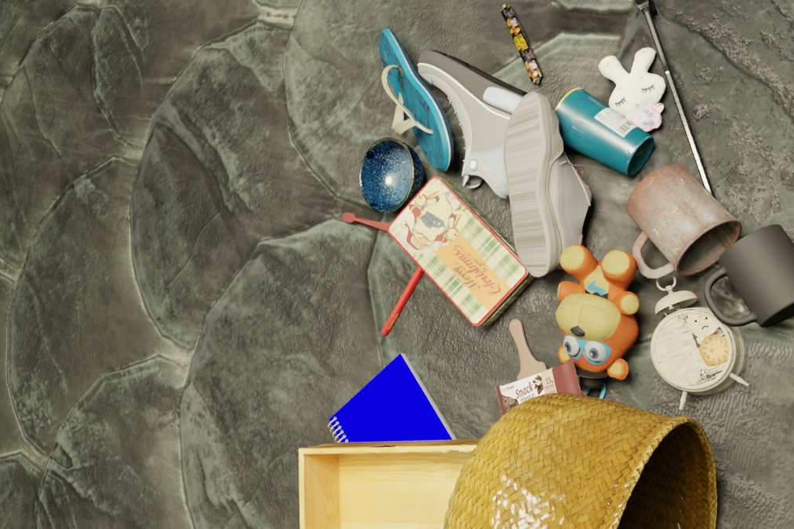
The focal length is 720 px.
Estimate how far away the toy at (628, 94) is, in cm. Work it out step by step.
Endpoints: (637, 50), (658, 128)
Physical span ≈ 10.5 cm
Apparent span = √((658 − 637)² + (128 − 50)²) = 81 px
Distance from the camera = focal length × physical span ÷ apparent span = 720 × 10.5 ÷ 81 = 93.3 cm
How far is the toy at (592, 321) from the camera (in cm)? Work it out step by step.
Endpoints: (584, 246), (580, 376)
Physical span ≈ 16.0 cm
Apparent span = √((584 − 580)² + (376 − 246)²) = 130 px
Distance from the camera = focal length × physical span ÷ apparent span = 720 × 16.0 ÷ 130 = 88.6 cm
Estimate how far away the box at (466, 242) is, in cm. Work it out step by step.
Endpoints: (409, 202), (509, 303)
Physical span ≈ 20.0 cm
Apparent span = √((509 − 409)² + (303 − 202)²) = 142 px
Distance from the camera = focal length × physical span ÷ apparent span = 720 × 20.0 ÷ 142 = 101.4 cm
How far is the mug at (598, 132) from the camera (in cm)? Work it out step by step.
Endpoints: (556, 105), (644, 165)
Physical span ≈ 13.9 cm
Apparent span = √((644 − 556)² + (165 − 105)²) = 107 px
Distance from the camera = focal length × physical span ÷ apparent span = 720 × 13.9 ÷ 107 = 93.5 cm
